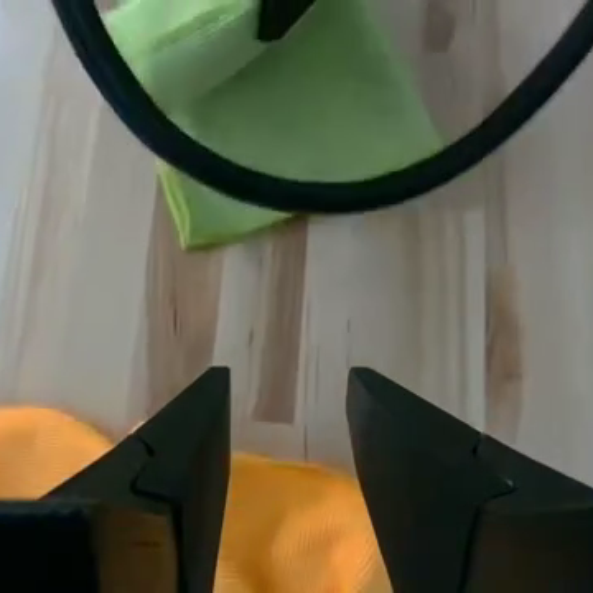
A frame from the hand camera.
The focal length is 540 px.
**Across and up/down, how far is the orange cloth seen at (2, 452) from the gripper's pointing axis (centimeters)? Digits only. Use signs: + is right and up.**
(-13.2, -10.4)

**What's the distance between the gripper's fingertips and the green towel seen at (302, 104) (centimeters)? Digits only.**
23.2

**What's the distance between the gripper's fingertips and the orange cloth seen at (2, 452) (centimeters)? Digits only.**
20.8

